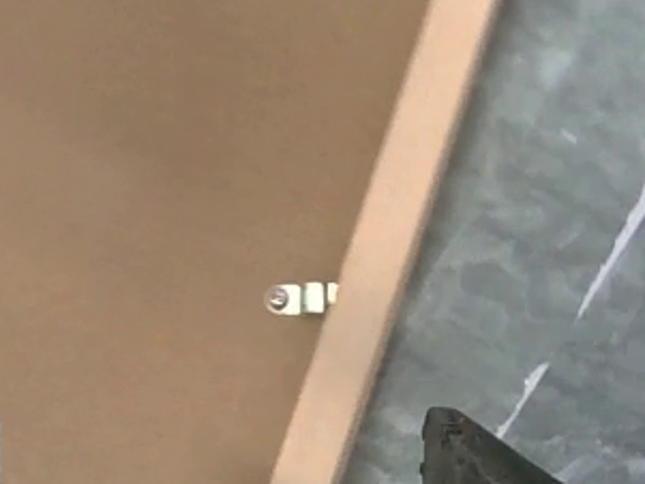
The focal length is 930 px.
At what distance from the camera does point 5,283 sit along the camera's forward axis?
0.869 feet

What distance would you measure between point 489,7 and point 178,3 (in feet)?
0.289

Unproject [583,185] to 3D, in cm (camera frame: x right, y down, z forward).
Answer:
(6.5, -1.4, 24.3)

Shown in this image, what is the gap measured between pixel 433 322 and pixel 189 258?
0.069 metres

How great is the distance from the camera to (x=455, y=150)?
0.820 ft

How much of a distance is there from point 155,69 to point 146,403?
3.74 inches

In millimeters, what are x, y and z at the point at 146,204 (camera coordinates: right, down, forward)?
(-50, -10, 262)

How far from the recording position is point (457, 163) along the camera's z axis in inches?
9.82

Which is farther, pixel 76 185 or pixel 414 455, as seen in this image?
pixel 76 185

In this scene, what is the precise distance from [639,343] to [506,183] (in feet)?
0.170

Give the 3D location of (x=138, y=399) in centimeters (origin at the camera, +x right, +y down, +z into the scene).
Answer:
(-5.2, 4.4, 25.3)

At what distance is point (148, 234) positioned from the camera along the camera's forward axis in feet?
0.853

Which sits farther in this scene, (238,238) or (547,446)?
(238,238)

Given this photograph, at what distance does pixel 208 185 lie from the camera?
0.259m

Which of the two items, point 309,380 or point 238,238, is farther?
point 238,238

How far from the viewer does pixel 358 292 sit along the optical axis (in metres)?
0.235

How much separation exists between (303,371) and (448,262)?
4.8 centimetres

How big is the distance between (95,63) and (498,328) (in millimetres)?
137

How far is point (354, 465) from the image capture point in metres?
0.242

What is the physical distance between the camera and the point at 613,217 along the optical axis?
0.791 feet

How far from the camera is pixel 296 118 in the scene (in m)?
0.258
